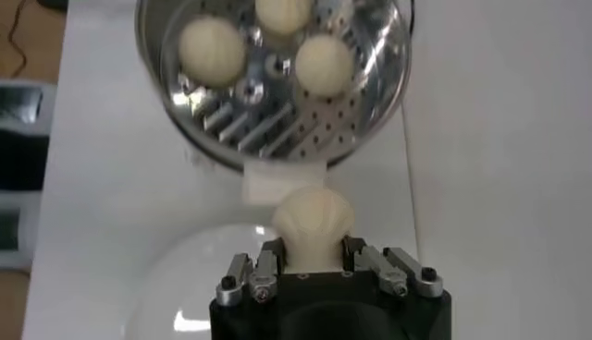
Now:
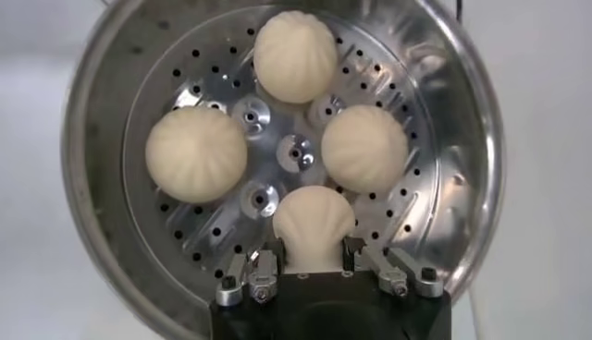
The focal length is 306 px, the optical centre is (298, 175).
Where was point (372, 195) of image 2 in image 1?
[329, 100]
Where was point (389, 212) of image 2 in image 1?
[340, 113]
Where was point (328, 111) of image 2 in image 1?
[303, 40]
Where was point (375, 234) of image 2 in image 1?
[328, 125]
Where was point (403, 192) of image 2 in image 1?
[351, 102]
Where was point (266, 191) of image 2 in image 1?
[255, 87]
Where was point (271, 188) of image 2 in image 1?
[258, 86]
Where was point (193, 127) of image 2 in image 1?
[212, 26]
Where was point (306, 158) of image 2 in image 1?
[284, 69]
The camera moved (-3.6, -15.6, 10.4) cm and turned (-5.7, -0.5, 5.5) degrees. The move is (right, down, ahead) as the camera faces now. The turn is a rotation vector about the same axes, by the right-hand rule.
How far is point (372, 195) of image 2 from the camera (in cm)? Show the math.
Same point in image 1: (329, 100)
Lens distortion: small
Corrected for the turn = (329, 100) rotated by (5.7, 0.5, -5.5) degrees = (324, 64)
Disparity in y = 64 − 195 = -131 px
Pixels from centre = 64 − 175 = -111 px
Depth = (focal length × move down − pixels from centre × move ahead) / disparity = (306 × (-15.6) − (-111) × 10.4) / (-131) = (-4773.6 − (-1154.4)) / (-131) = -3619.2 / (-131) = 27.6 cm
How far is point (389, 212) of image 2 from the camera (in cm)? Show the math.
Same point in image 1: (340, 113)
Lens distortion: small
Corrected for the turn = (340, 113) rotated by (5.7, 0.5, -5.5) degrees = (336, 76)
Disparity in y = 76 − 212 = -136 px
Pixels from centre = 76 − 175 = -99 px
Depth = (focal length × move down − pixels from centre × move ahead) / disparity = (306 × (-15.6) − (-99) × 10.4) / (-136) = (-4773.6 − (-1029.6)) / (-136) = -3744 / (-136) = 27.5 cm
